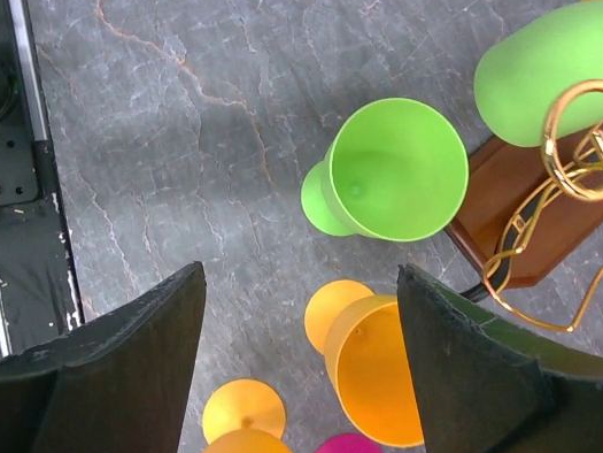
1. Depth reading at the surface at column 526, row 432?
It's 6.4 cm away.
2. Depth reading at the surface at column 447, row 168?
It's 27.5 cm away.
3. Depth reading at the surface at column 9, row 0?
It's 38.9 cm away.
